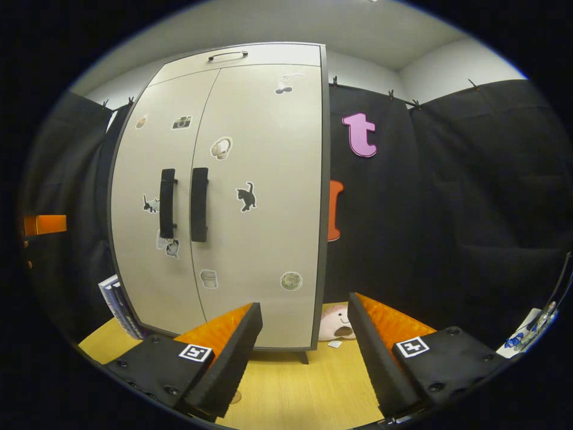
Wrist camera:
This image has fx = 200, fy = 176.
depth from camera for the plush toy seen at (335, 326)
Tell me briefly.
Close to 53.9 cm.
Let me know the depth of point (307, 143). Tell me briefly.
Close to 35.7 cm.
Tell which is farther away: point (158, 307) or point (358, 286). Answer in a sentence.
Point (358, 286) sits farther back.
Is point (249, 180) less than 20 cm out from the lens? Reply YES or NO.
NO
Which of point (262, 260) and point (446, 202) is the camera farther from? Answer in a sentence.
Point (446, 202) is more distant.
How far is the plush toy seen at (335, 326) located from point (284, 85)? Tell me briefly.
Somewhere around 82.0 cm.
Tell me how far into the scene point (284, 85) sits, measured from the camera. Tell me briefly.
Estimated at 34.9 cm.
